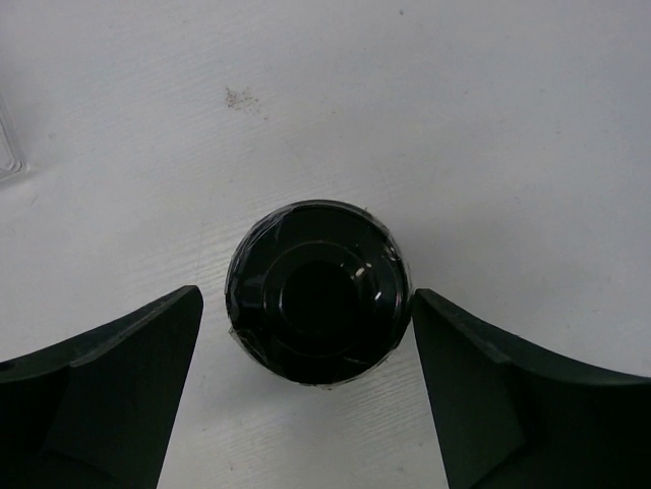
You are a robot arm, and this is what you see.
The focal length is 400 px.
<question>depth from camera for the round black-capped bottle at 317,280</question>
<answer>approx. 11 cm</answer>
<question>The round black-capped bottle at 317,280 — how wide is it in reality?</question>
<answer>approx. 6 cm</answer>
